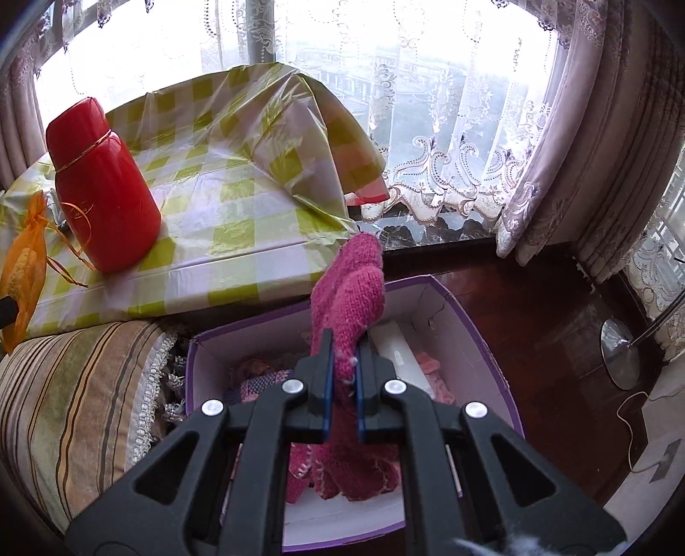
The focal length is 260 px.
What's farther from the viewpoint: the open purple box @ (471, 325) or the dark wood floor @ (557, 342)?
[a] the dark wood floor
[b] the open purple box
a
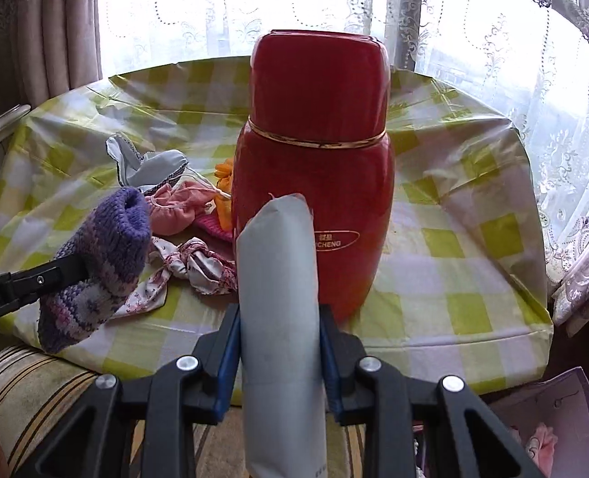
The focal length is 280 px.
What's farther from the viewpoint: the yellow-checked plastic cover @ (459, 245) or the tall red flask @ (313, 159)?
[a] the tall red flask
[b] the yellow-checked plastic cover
b
